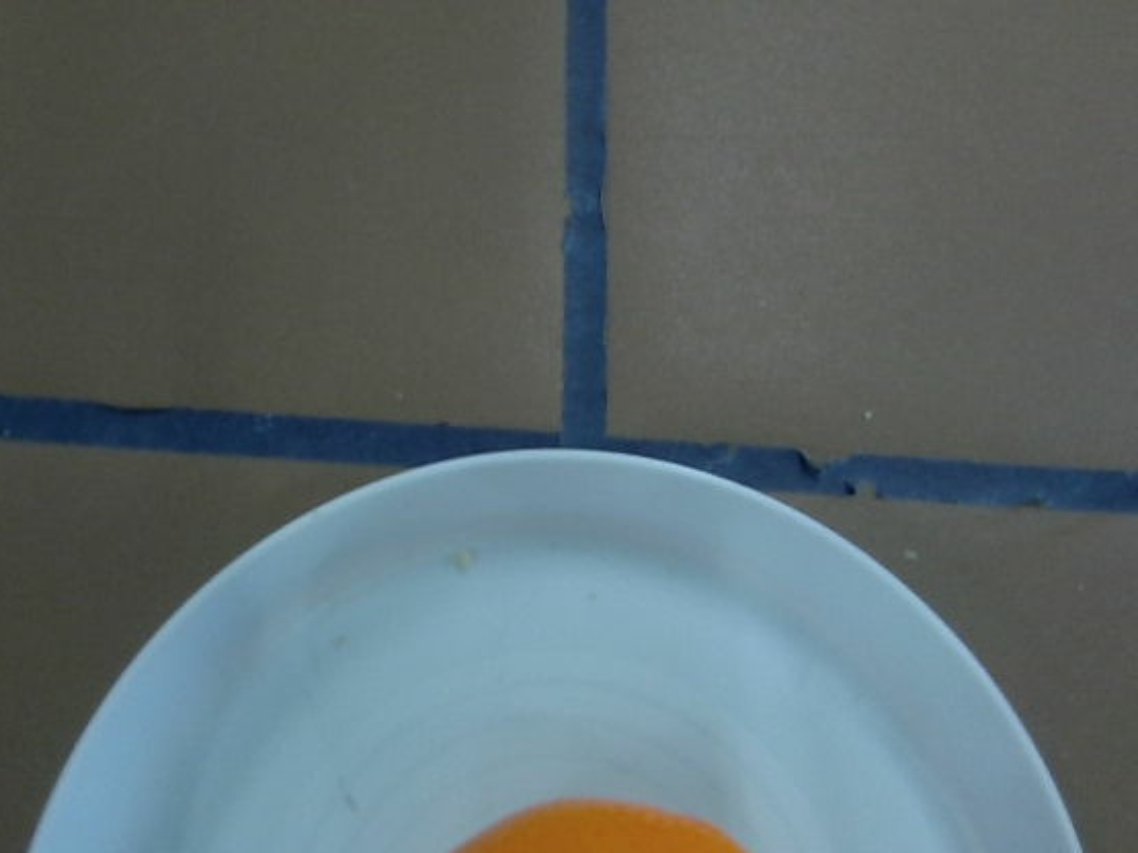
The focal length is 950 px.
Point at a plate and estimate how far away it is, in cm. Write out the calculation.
Position in the image: (238, 679)
Edge pixels: (95, 717), (1015, 717)
Span in the image = 1015 - 95 = 920 px
Actual span ≈ 16.7 cm
Depth = focal length * actual span / span in the image = 950 * 16.7 / 920 = 17.2 cm
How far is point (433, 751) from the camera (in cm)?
18.4
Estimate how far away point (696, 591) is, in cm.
19.1
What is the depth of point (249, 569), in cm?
17.5
